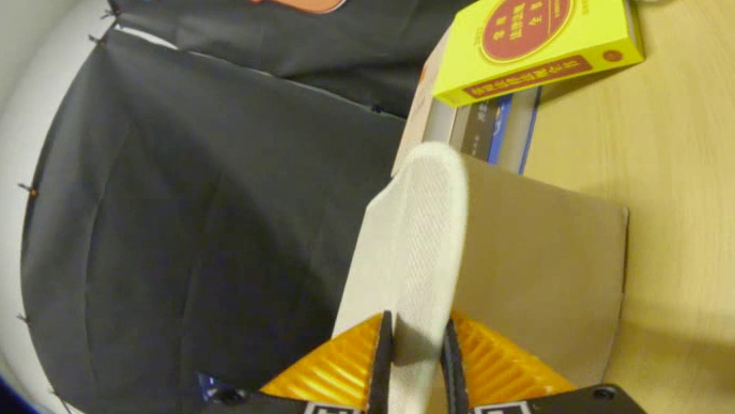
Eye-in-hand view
Please give distance of the surface at x=597, y=63 from the black booth wall at x=201, y=220. (Unit: cm) Roughly is fine.
112 cm
Quick one: depth of the black booth wall at x=201, y=220? (Unit: cm) Roughly is fine.
104 cm
Find the difference in distance from the camera, the surface at x=360, y=16 versus the yellow book at x=539, y=34. (Unit: cm) Roughly is fine.
42 cm
The surface at x=171, y=167 is how far from the camera? (Unit: cm) Roughly is fine.
103 cm
Distance of the surface at x=218, y=127 from the lens? (Unit: cm) Roughly is fine.
104 cm
How much distance separates the camera from the surface at x=218, y=228? (Unit: cm) Roughly is fine.
105 cm
Please report the distance between the lens and the surface at x=597, y=63. (Unit: cm) Roughly is fine.
24 cm
Depth estimate for the surface at x=250, y=256, please. (Unit: cm) Roughly is fine.
106 cm
